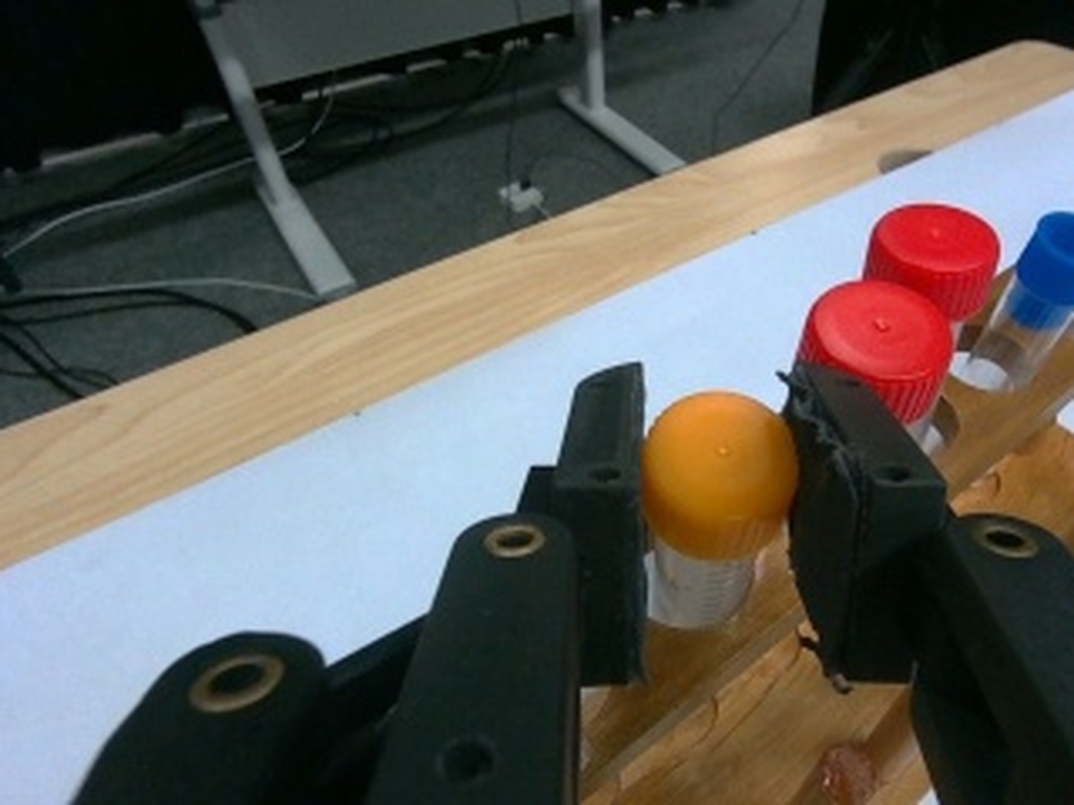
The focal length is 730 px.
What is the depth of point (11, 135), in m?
1.564
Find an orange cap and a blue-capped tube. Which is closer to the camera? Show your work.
Orange cap: pixel (719, 451), depth ≈ 8.5 cm
Blue-capped tube: pixel (1068, 259), depth ≈ 13.4 cm
Depths: 8.5 < 13.4
Closer: orange cap
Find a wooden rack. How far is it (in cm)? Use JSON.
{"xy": [719, 732], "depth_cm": 17.7}
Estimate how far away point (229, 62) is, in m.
1.286
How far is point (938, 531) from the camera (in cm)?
7.3
